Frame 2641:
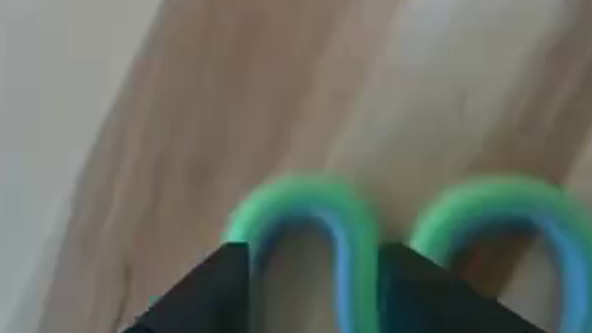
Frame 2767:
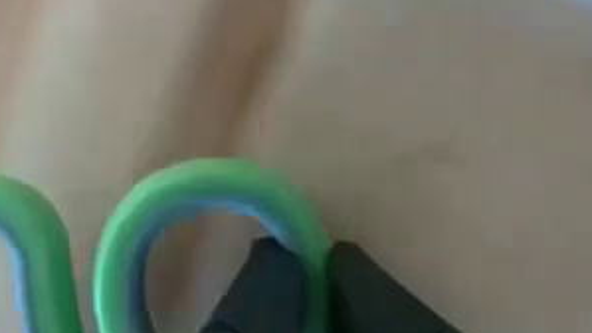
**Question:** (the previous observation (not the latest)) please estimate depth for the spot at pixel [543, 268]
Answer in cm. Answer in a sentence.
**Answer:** The estimated depth of the spot at pixel [543, 268] from the camera is 12.2 cm.

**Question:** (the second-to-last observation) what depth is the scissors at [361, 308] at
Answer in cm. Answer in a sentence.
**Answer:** By my estimate, the scissors at [361, 308] are 12.0 cm from the camera.

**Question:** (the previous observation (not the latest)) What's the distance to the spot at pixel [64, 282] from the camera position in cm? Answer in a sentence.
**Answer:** By my estimate, the spot at pixel [64, 282] is 13.1 cm from the camera.

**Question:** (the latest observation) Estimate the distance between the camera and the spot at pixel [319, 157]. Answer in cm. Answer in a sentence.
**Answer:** Looking through the camera, the spot at pixel [319, 157] is about 11.1 cm away.

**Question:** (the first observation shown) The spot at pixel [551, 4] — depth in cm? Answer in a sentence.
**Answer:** The spot at pixel [551, 4] has a depth from the camera of 12.5 cm.

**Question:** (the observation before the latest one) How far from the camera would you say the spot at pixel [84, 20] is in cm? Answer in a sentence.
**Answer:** The depth at the spot at pixel [84, 20] is 12.9 cm.

